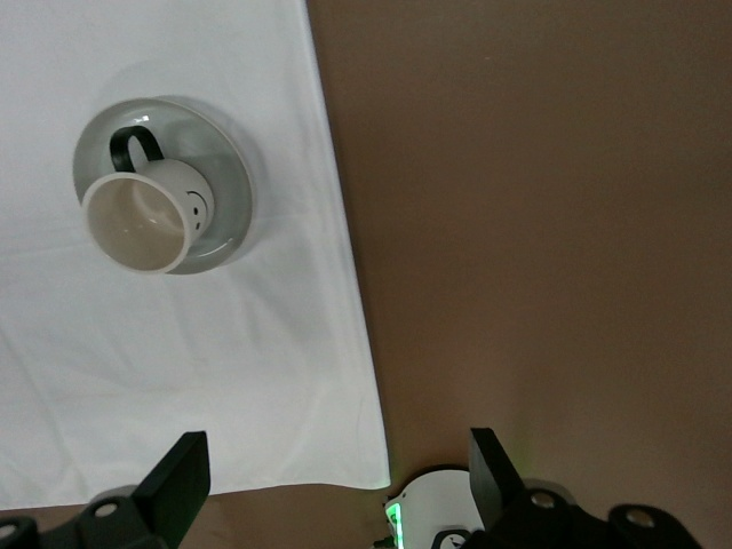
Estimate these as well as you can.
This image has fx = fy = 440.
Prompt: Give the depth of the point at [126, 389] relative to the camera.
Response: It's about 0.59 metres away.

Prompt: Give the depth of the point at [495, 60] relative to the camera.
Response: It's about 0.40 metres away.

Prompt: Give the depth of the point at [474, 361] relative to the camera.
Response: It's about 0.55 metres away.

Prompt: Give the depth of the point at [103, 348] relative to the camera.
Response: It's about 0.56 metres away.

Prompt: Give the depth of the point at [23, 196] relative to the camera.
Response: It's about 0.48 metres away.

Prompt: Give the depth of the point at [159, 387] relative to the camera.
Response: It's about 0.58 metres away.

